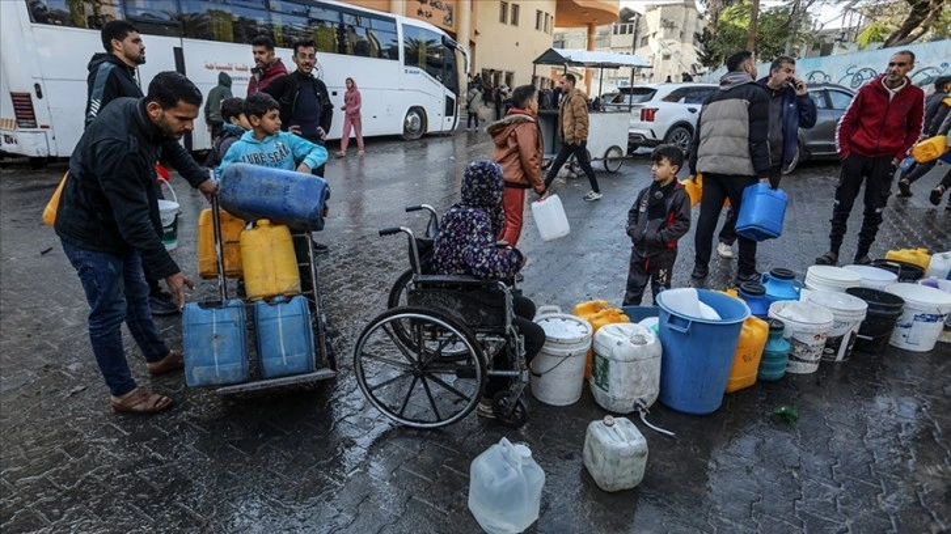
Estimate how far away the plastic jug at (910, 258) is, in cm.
471.1
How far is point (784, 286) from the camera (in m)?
3.97
